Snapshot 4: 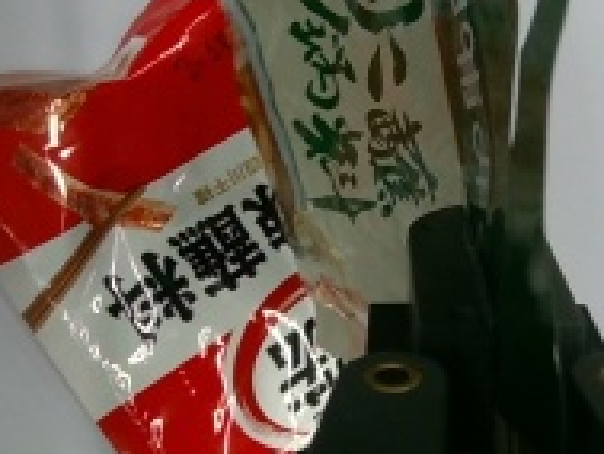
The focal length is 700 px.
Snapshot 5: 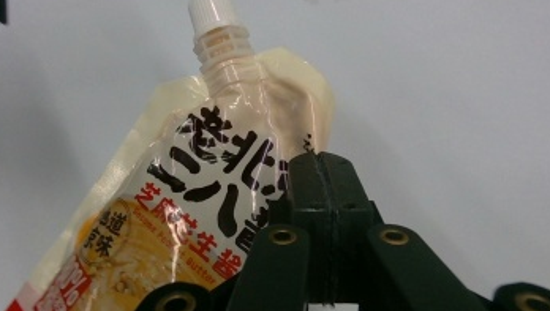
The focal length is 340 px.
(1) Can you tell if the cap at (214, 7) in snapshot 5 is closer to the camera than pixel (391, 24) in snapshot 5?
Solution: Yes.
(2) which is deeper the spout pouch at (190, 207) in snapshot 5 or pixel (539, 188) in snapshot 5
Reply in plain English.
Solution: I think pixel (539, 188) in snapshot 5.
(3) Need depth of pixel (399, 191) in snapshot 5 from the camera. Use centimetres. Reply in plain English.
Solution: Looks like 17.8 centimetres.
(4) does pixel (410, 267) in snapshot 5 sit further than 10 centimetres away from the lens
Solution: No.
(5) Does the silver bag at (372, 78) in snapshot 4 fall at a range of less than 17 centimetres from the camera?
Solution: Yes.
